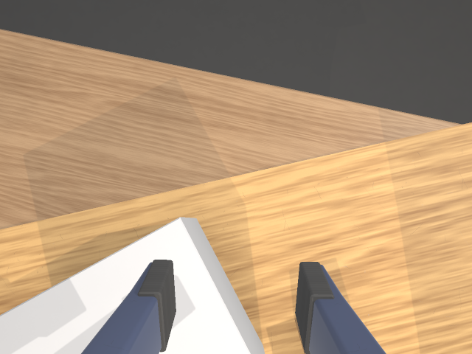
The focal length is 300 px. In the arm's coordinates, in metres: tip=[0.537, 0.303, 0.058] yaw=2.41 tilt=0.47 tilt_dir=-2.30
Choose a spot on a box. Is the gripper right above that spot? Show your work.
Box: pixel (110, 281)
Going straight down, the gripper lands at: (236, 252)
Error right in the picture ≈ -0.076 m
Error up in the picture ≈ -0.010 m
Picture right, in the arm's axes = (cos(yaw), sin(yaw)) = (cos(2.41), sin(2.41)) = (-0.744, 0.668)
Picture up, in the arm's axes = (-sin(yaw), cos(yaw)) = (-0.668, -0.744)
Move = error right × picture right + error up × picture up = -0.076 × (-0.744, 0.668) + (-0.010) × (-0.668, -0.744) = (0.063, -0.043) m
New position = tip + move = (0.537, 0.303) + (0.063, -0.043) = (0.600, 0.260) m
Distance to move = √(0.063² + (-0.043)²) = 0.076 m
Lined up (within 0.02 m)? 0.076 ≥ 0.02, so no
